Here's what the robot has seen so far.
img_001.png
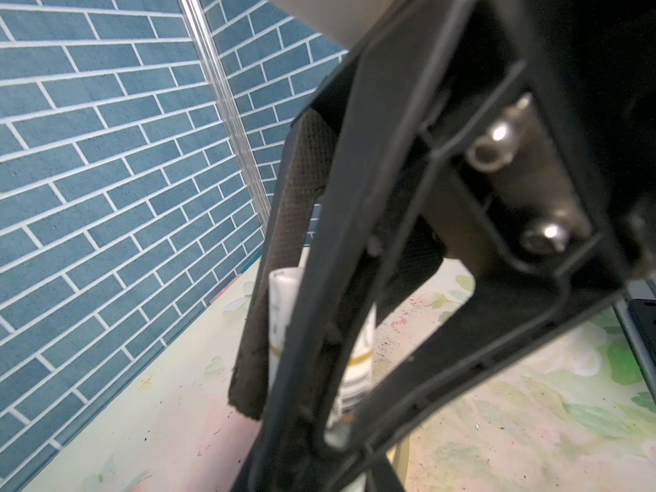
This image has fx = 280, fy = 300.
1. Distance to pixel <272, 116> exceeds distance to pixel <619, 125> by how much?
around 0.645 meters
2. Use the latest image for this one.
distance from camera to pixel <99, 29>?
around 0.494 meters
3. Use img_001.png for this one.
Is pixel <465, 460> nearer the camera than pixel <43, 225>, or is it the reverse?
pixel <465, 460>
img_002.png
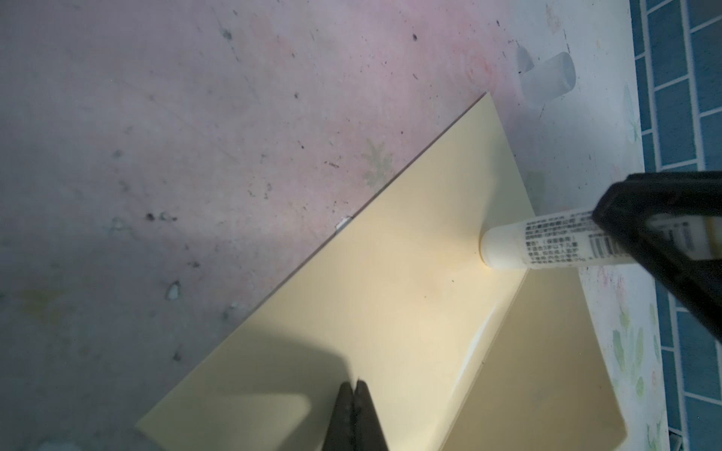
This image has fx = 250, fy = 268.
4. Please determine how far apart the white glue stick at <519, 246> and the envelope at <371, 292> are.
around 0.083 meters
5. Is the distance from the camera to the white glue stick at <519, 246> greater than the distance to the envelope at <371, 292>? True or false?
true
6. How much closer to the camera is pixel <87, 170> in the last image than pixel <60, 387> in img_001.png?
0.352 meters
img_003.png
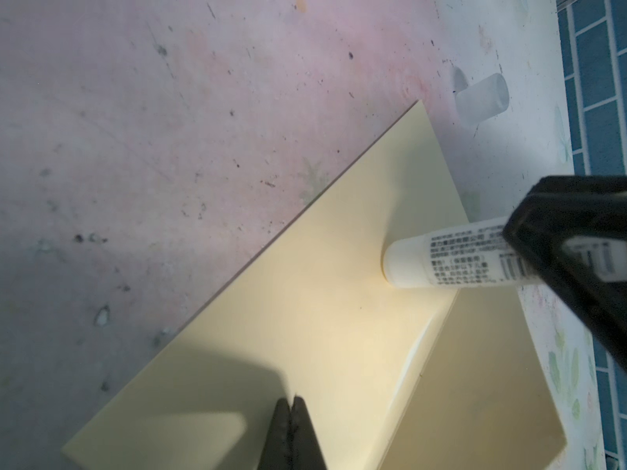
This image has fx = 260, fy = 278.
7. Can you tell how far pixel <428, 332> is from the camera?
around 0.158 meters
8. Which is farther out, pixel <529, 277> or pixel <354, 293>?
pixel <354, 293>
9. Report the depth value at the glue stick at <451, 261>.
around 0.116 meters
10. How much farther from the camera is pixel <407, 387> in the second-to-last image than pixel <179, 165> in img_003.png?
0.032 meters
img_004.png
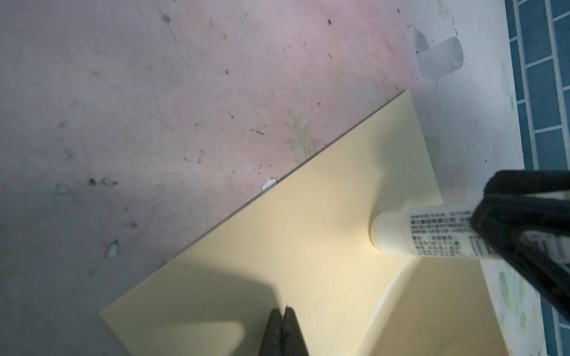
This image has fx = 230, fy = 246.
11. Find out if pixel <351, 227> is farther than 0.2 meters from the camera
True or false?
false
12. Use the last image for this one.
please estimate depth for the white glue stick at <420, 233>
around 0.117 meters
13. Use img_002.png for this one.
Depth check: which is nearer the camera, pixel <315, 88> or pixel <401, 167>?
pixel <315, 88>
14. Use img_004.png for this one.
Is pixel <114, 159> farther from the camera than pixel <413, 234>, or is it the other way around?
pixel <413, 234>
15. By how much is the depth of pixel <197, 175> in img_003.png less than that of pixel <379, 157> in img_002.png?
0.028 meters
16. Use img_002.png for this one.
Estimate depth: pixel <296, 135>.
around 0.095 meters
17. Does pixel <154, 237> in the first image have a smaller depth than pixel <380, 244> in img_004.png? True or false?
false
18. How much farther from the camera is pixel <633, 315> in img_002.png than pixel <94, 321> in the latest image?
0.251 meters
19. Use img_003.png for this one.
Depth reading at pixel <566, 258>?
around 0.088 meters
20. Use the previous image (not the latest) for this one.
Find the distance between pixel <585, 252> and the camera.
around 0.087 meters
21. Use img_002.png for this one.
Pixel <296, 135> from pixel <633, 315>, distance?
around 0.450 meters
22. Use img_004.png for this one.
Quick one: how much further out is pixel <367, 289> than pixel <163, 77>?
around 0.050 meters
